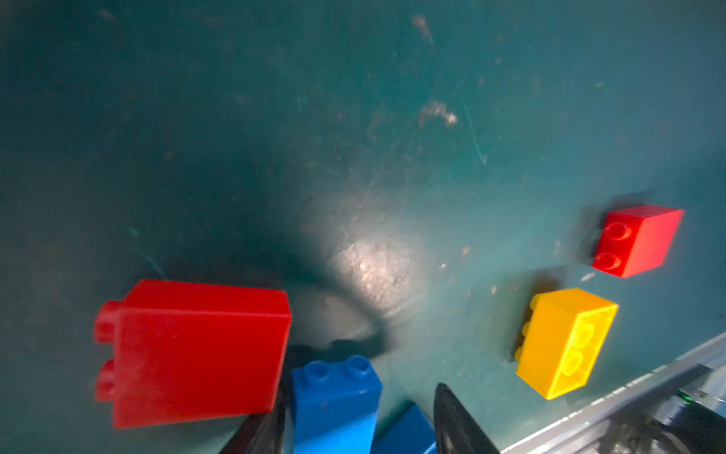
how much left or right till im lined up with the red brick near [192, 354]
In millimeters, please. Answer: 42 millimeters left
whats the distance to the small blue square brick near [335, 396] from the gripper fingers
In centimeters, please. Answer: 1.3 centimeters
